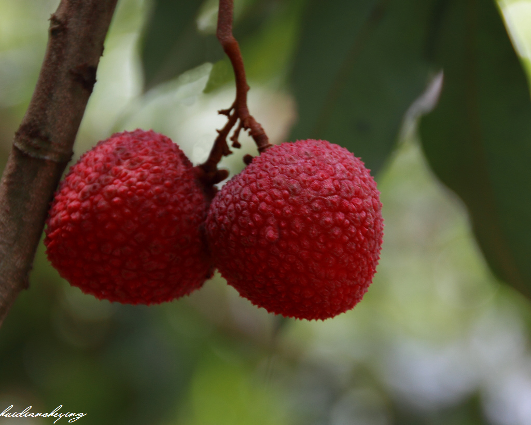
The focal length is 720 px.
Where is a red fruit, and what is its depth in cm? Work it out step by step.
Position in the image: (298, 230)
Endpoints: (268, 310), (332, 144)
Size in pixels = √((332 − 268)² + (310 − 144)²) = 178 px
Actual size ≈ 3.3 cm
Distance = focal length × actual size ÷ size in pixels = 720 × 3.3 ÷ 178 = 13.3 cm
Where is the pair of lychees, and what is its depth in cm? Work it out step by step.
Position in the image: (230, 230)
Endpoints: (50, 217), (381, 233)
Size in pixels = √((381 − 50)² + (233 − 217)²) = 331 px
Actual size ≈ 6.3 cm
Distance = focal length × actual size ÷ size in pixels = 720 × 6.3 ÷ 331 = 13.7 cm
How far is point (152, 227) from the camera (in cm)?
13.5
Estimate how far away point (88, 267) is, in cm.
13.6
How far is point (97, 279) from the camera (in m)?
0.137
